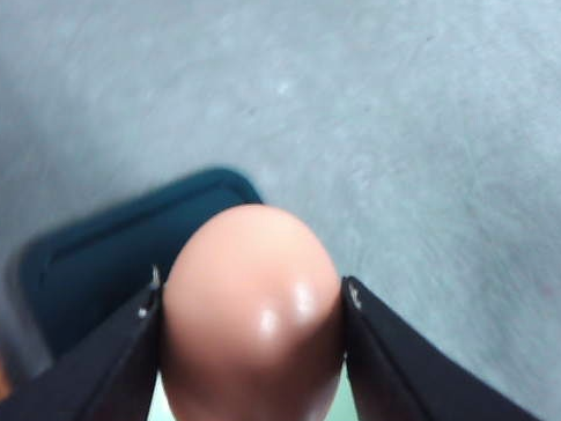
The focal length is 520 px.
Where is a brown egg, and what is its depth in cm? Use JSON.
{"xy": [250, 364], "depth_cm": 10.3}
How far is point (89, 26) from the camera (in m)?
0.426
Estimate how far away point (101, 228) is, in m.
0.338
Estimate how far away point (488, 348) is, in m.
0.384
